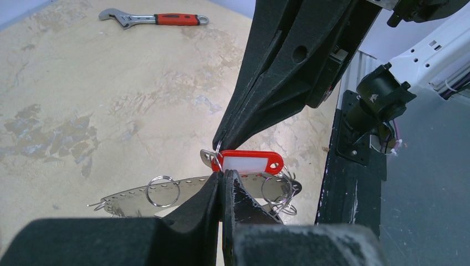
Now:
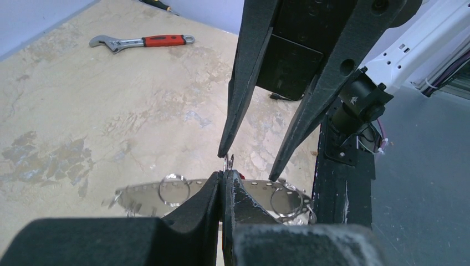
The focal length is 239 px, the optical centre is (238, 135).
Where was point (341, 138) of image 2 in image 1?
[354, 135]
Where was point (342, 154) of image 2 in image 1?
[354, 152]
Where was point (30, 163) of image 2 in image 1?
[33, 137]
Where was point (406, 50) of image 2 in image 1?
[437, 47]
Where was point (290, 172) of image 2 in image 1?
[299, 167]
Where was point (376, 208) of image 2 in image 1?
[385, 210]
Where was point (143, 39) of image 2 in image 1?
[156, 16]
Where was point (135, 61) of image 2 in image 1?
[146, 39]
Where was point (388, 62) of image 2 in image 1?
[416, 60]
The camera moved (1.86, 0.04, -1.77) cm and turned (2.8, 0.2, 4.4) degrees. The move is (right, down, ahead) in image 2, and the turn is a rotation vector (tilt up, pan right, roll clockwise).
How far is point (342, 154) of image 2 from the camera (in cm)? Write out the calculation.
In image 1: (354, 152)
Lens distortion: small
With the camera's turn undone = (354, 152) rotated by (-2.8, -0.2, -4.4) degrees = (355, 155)
Parallax in x = 355 - 342 = 13 px
Pixels from centre = 355 - 238 = 117 px
Depth = (focal length * move right - pixels from centre * move ahead) / parallax = (239 * 1.86 - 117 * (-1.77)) / 13 = (444.54 - (-207.09)) / 13 = 651.63 / 13 = 50.1 cm
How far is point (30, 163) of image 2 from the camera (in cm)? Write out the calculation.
In image 1: (33, 137)
Lens distortion: small
With the camera's turn undone = (33, 137) rotated by (-2.8, -0.2, -4.4) degrees = (32, 165)
Parallax in x = 32 - 30 = 2 px, too small to triangulate
Depth ~ 39.1 cm
